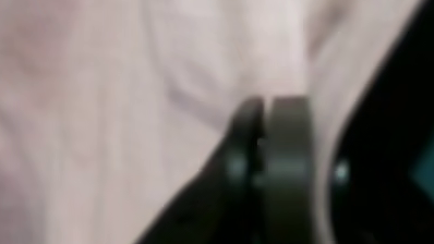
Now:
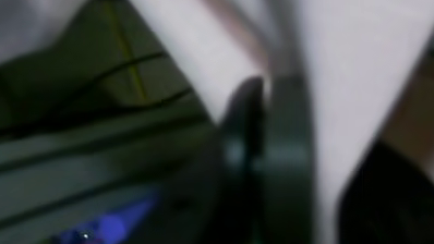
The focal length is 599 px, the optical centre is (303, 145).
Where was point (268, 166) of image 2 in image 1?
on the gripper
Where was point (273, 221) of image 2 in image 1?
on the gripper
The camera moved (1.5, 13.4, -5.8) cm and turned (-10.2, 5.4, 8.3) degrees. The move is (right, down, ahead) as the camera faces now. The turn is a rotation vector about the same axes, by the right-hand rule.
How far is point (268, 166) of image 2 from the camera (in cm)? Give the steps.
In image 1: it moves with the camera, so can't triangulate
Estimated depth ≈ 9.2 cm
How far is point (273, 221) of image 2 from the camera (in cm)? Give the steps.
In image 1: it moves with the camera, so can't triangulate
Estimated depth ≈ 9.4 cm
